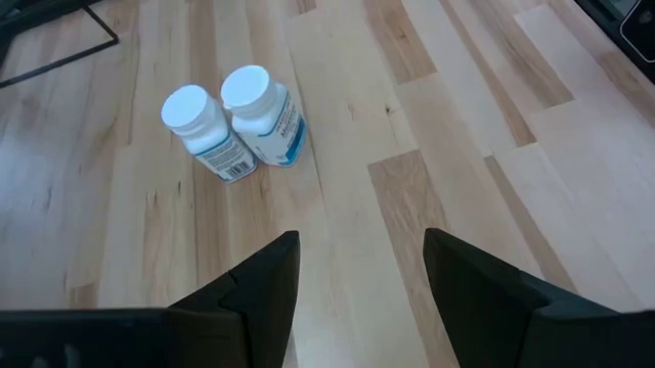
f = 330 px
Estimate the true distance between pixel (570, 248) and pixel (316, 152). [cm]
My estimate is 20.6 cm.
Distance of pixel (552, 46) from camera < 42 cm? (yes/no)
yes
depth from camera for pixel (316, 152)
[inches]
Somewhere near 11.9 in.
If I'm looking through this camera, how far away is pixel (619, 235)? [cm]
21.8 cm.
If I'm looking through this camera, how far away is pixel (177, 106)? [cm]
Looks like 25.1 cm.
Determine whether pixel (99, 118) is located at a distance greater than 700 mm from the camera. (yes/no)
no
